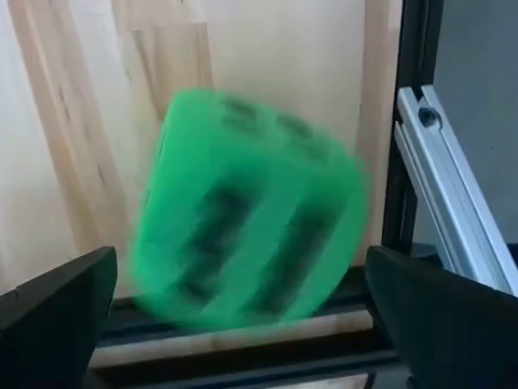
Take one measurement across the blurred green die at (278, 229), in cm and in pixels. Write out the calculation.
True size ≈ 8.1 cm
Edges: (147, 195), (355, 249)
Size in pixels = sqrt((355 - 147)^2 + (249 - 195)^2) = 215 px
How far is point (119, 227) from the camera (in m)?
0.203
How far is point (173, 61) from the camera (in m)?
0.172
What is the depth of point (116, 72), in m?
0.172
